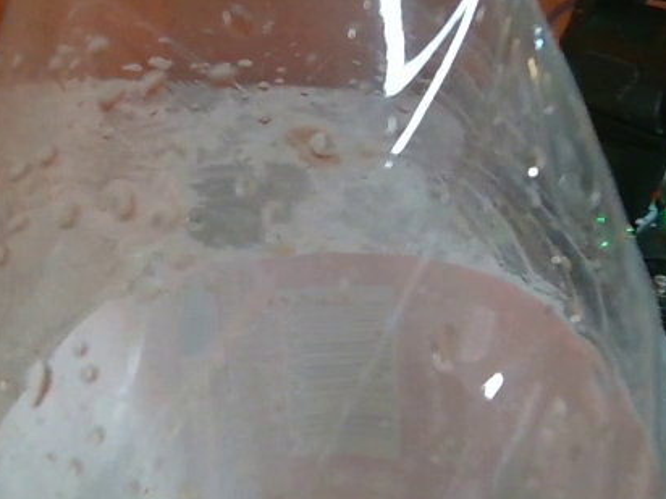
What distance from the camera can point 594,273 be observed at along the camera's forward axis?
365 millimetres

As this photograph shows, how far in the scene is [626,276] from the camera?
1.203ft

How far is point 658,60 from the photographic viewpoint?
13.44 inches

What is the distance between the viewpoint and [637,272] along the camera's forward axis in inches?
14.68

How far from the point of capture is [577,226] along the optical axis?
0.381 m

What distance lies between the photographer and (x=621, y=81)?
35.5 centimetres

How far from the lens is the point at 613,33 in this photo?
0.356 metres

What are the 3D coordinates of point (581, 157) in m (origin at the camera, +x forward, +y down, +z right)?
(0.388, -0.056, 0.149)

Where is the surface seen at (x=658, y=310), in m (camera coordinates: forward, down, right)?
(0.361, 0.035, 0.182)

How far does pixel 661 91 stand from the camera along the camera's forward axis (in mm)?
342

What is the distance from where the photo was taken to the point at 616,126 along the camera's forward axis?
0.369 meters
